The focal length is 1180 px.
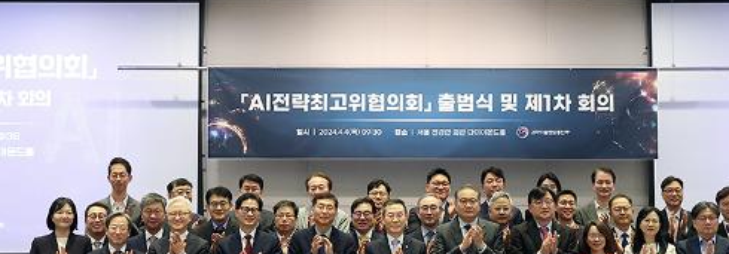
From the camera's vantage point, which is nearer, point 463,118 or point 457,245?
point 457,245

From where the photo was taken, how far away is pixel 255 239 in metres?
6.29

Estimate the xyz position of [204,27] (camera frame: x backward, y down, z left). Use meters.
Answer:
(-8.63, -0.72, 1.15)

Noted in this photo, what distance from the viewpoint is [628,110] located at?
824 centimetres

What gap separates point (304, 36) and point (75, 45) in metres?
1.63

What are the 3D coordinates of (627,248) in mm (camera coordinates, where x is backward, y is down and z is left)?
(-6333, 659, -1416)

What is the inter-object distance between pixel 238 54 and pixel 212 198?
215 cm

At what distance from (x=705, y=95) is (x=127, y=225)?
4.32 meters

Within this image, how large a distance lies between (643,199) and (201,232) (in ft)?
11.4

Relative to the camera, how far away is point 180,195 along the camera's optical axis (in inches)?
285

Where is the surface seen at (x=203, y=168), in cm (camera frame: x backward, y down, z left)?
(-856, 30, 115)

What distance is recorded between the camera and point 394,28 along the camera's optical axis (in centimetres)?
863

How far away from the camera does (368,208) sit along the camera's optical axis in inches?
254

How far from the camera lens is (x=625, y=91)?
8.25 meters

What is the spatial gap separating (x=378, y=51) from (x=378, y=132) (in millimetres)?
644

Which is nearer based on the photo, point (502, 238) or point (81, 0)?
point (502, 238)

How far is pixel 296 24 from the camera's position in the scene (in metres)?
8.65

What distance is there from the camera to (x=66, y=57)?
8.56m

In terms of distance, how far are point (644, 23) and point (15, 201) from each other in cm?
469

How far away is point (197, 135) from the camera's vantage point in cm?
854
